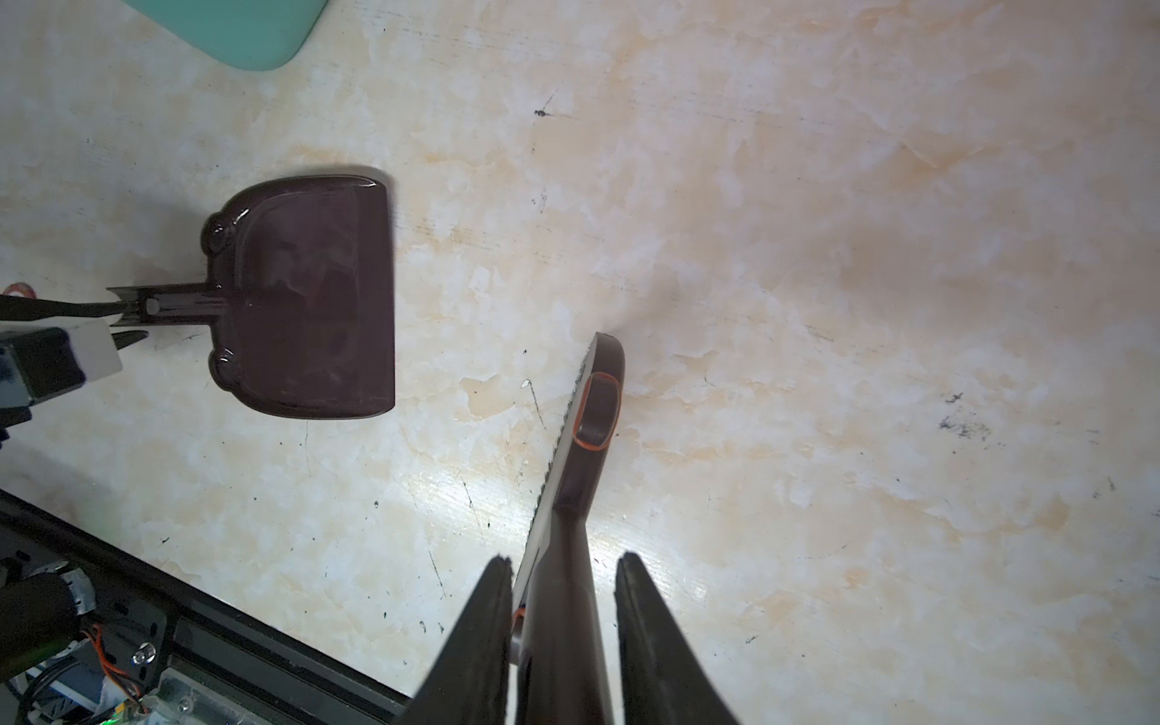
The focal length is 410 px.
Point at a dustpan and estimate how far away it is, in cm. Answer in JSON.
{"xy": [315, 295], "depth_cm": 31.3}
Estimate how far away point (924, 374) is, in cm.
24.7
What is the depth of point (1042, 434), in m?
0.237
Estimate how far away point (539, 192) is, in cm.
28.9
